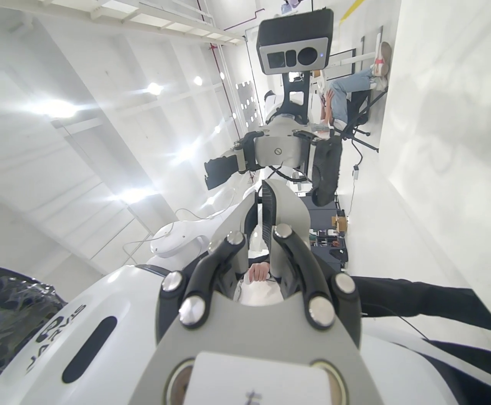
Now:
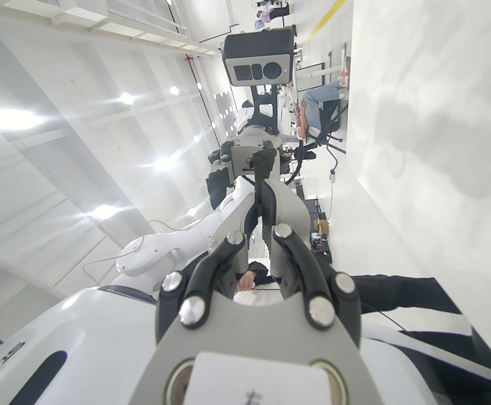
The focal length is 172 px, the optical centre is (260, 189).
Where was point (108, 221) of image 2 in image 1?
[136, 204]
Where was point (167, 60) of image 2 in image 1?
[192, 50]
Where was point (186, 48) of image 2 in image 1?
[210, 37]
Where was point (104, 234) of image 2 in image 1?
[132, 216]
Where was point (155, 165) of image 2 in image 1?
[178, 155]
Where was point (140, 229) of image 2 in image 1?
[164, 213]
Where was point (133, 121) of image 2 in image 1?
[160, 111]
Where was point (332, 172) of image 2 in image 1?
[355, 167]
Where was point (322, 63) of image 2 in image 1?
[353, 50]
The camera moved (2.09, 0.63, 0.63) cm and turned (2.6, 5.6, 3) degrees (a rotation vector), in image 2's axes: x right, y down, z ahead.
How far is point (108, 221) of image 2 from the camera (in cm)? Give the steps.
In image 1: (136, 204)
Lens distortion: small
With the camera's turn undone = (136, 204) rotated by (-2.6, -5.6, -3) degrees = (109, 221)
Parallax in x = 109 - 108 = 1 px, too small to triangulate
Depth: about 420.5 cm
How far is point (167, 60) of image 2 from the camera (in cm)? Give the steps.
In image 1: (192, 50)
Lens distortion: small
With the camera's turn undone = (192, 50) rotated by (-2.6, -5.6, -3) degrees = (167, 61)
Parallax in y = 61 - 60 = 1 px, too small to triangulate
Depth: about 545.7 cm
